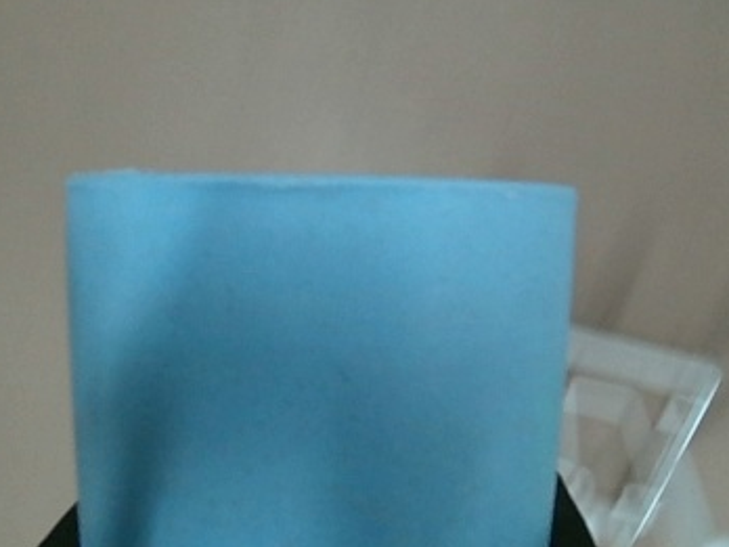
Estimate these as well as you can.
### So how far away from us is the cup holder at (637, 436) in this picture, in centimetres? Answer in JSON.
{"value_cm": 54.5}

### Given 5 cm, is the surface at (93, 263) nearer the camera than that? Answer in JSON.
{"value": false}

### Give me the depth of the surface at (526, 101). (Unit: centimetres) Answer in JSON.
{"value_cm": 45.0}

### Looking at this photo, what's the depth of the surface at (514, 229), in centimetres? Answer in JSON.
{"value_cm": 11.1}

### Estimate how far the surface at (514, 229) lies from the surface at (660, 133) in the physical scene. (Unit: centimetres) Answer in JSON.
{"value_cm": 37.6}

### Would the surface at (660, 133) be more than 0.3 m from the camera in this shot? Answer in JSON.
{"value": true}

